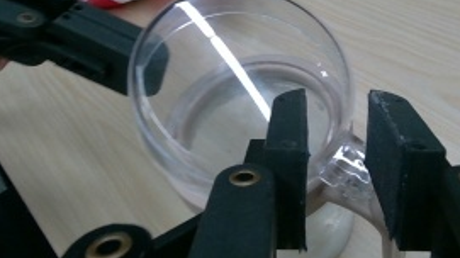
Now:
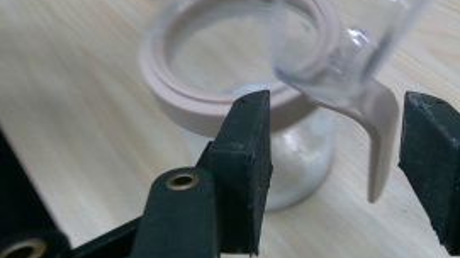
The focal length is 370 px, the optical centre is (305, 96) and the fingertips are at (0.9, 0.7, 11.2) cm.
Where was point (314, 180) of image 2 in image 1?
[337, 248]
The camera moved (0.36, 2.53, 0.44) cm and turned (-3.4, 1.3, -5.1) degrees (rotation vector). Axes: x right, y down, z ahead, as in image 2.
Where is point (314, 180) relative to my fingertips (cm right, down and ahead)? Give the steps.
Match in image 1: (337, 248)
Lens distortion: small
With the camera's turn undone = (337, 248) rotated by (3.4, -1.3, 5.1) degrees = (316, 225)
Parallax in y = 225 − 180 = 45 px
Pixels from centre = 225 − 96 = 129 px
Depth = (focal length × move down − pixels from centre × move ahead) ÷ parallax = (370 × 2.53 − 129 × 0.44) ÷ 45 = (936.1 − 56.76) ÷ 45 = 879.34 ÷ 45 = 19.5 cm
Right of the camera = (x − centre x) × depth ÷ focal length = (314 − 305) × 19.5 ÷ 370 = 0.5 cm
Down from the camera = (y − centre y) × depth ÷ focal length = (180 − 96) × 19.5 ÷ 370 = 4.4 cm
Offset = (right, down, depth) − fingertips = (0.5, 4.4, 19.5) − (0.9, 0.7, 11.2) = (-0.4, 3.7, 8.3) cm
Between the fingers? no
